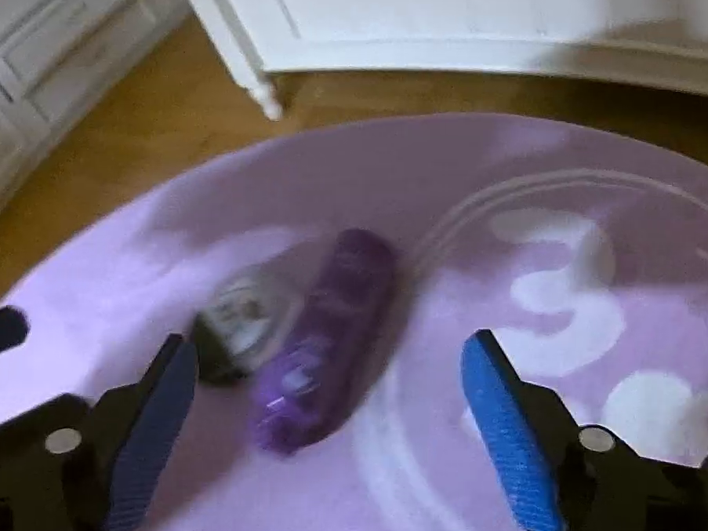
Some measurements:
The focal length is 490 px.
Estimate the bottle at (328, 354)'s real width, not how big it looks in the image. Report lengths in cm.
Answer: 3.2 centimetres
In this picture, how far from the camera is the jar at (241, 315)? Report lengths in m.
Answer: 0.187 metres
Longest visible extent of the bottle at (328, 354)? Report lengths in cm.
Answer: 8.8 centimetres
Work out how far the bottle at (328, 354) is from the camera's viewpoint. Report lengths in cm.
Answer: 15.9 centimetres
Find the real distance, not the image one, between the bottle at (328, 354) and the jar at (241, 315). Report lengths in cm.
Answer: 4.4 centimetres
